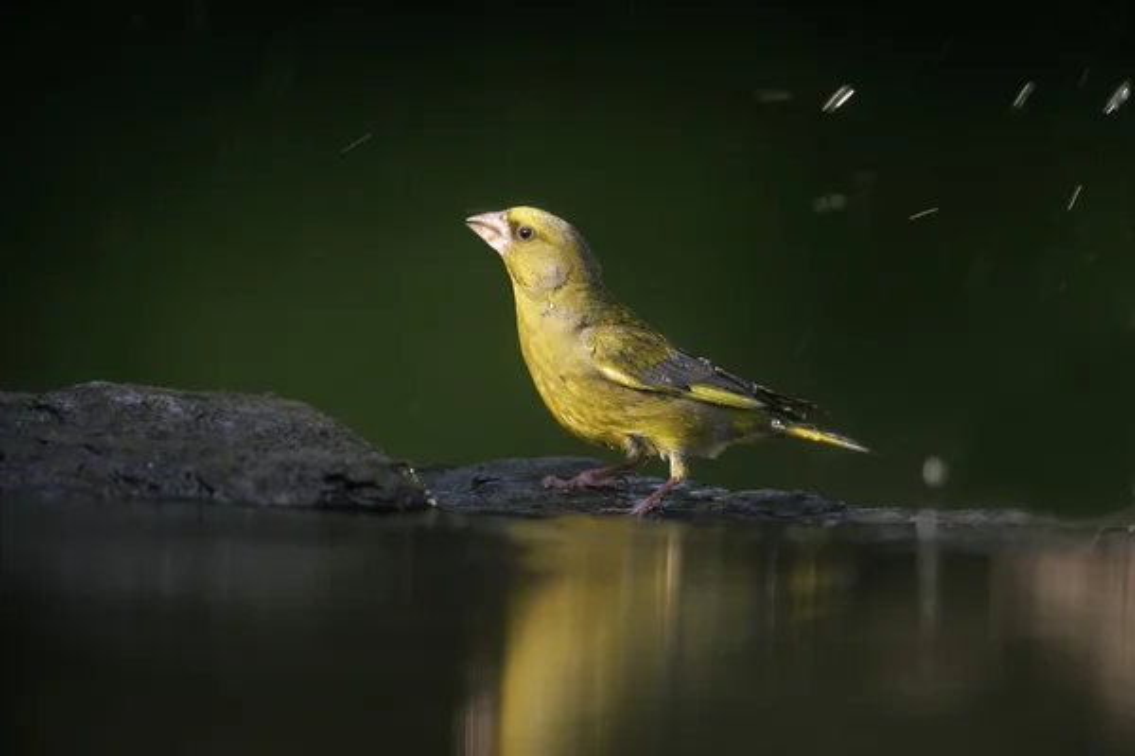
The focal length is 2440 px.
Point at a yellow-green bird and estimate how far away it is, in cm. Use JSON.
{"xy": [625, 363], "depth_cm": 79.1}
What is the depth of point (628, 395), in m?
0.789
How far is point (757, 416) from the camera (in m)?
0.796
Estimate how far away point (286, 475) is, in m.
0.663
